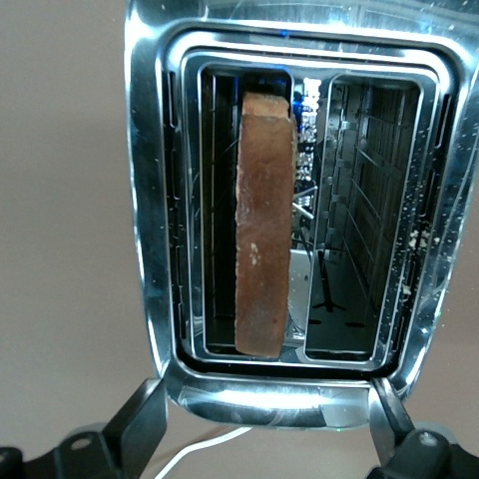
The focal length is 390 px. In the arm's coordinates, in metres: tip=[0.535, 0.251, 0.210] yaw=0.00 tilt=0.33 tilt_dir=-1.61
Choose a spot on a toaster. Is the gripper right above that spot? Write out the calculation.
Toaster: pixel (385, 79)
Going straight down, the gripper lands at: (283, 215)
Offset right in the image ~ 0.050 m
Offset up in the image ~ 0.120 m
Image right, in the arm's axes = (cos(yaw), sin(yaw)) = (cos(0.00), sin(0.00)) = (1.000, 0.000)
Image up, in the arm's axes = (-sin(yaw), cos(yaw)) = (0.000, 1.000)
Move = offset right * image right + offset up * image up = 0.050 * (1.000, 0.000) + 0.120 * (0.000, 1.000) = (0.050, 0.120) m
Goal = tip + move = (0.535, 0.251) + (0.050, 0.120) = (0.585, 0.371) m
Distance to move = sqrt(0.050**2 + 0.120**2) = 0.130 m
Lined up (within 0.02 m)? 0.130 >= 0.02, so no
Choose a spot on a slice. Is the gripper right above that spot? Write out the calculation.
Slice: pixel (267, 129)
Going straight down, the gripper lands at: (283, 215)
Offset right in the image ~ 0.004 m
Offset up in the image ~ 0.105 m
Image right, in the arm's axes = (cos(yaw), sin(yaw)) = (cos(0.00), sin(0.00)) = (1.000, 0.000)
Image up, in the arm's axes = (-sin(yaw), cos(yaw)) = (0.000, 1.000)
Move = offset right * image right + offset up * image up = 0.004 * (1.000, 0.000) + 0.105 * (0.000, 1.000) = (0.004, 0.105) m
Goal = tip + move = (0.535, 0.251) + (0.004, 0.105) = (0.539, 0.356) m
Distance to move = sqrt(0.004**2 + 0.105**2) = 0.105 m
Lined up (within 0.02 m)? 0.105 >= 0.02, so no
